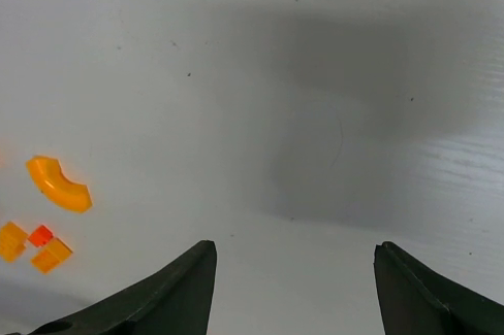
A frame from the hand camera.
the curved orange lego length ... 44 mm
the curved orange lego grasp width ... 18 mm
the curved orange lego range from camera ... 251 mm
